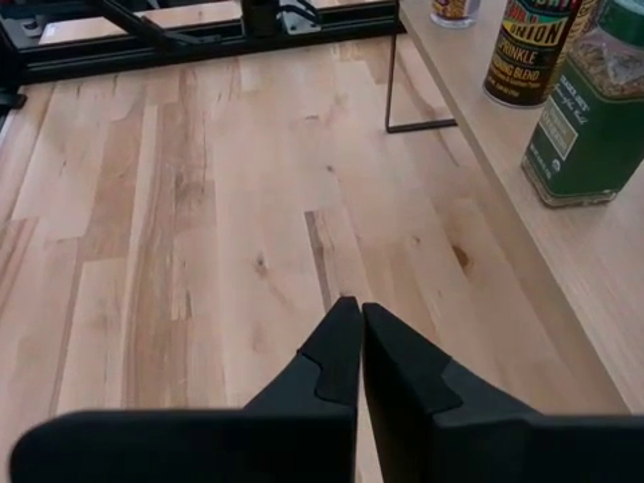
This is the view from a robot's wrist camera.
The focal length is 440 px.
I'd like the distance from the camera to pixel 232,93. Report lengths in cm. around 58.8 cm
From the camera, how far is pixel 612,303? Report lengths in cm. around 21.1 cm
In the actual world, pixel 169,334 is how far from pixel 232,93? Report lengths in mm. around 354 mm
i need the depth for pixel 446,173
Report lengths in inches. around 18.9 in
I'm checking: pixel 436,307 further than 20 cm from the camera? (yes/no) yes
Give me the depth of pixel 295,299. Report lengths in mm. around 388 mm
